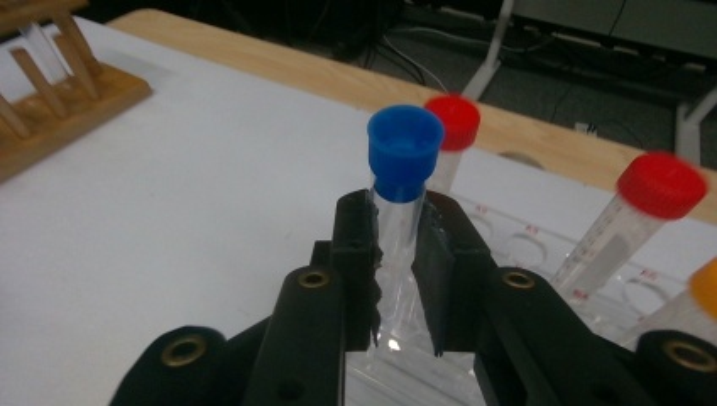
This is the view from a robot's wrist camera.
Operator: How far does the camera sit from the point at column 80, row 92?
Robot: It's about 32.0 cm away.
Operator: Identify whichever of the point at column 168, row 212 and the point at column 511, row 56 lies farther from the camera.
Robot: The point at column 511, row 56.
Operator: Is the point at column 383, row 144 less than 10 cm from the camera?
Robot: yep
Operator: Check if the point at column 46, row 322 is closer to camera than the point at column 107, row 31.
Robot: yep
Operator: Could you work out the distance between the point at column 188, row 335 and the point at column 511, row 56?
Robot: I get 189.7 cm.
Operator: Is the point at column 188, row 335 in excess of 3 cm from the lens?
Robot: yep
